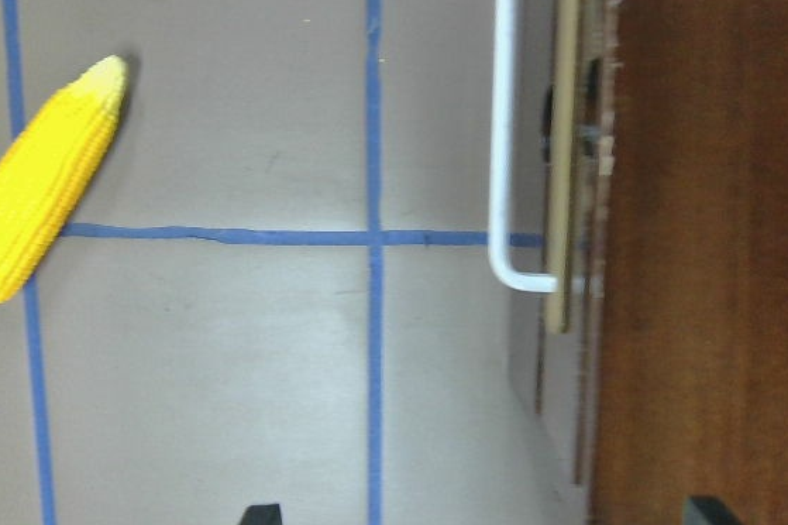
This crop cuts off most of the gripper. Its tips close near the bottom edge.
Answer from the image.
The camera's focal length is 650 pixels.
Question: Can you tell me the distance from the gripper's fingers to the corn (cm)?
Answer: approximately 38.0 cm

